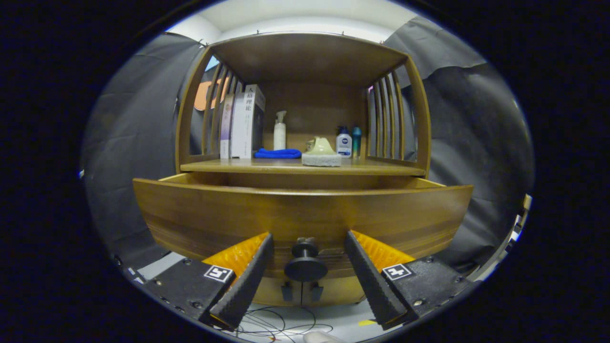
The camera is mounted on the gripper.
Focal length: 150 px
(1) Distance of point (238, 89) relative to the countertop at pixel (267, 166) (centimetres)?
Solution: 47.9
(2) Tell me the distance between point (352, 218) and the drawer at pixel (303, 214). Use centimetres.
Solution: 5.1
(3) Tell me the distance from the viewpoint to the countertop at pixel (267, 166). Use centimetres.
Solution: 25.4
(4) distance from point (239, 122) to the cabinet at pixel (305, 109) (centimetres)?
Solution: 27.2
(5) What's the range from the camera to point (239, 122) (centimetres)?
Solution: 39.9
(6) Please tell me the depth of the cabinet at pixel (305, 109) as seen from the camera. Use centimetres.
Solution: 55.6
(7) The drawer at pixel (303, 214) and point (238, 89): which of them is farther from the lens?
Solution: point (238, 89)
